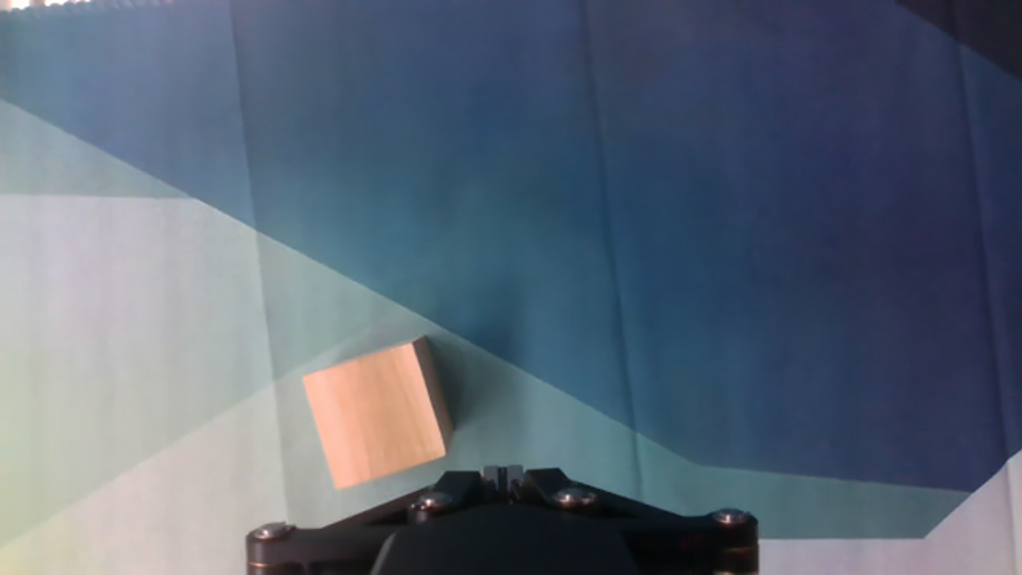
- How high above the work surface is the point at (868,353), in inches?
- 0.0 inches
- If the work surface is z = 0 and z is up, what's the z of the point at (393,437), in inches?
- 2.3 inches
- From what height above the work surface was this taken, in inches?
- 16.5 inches
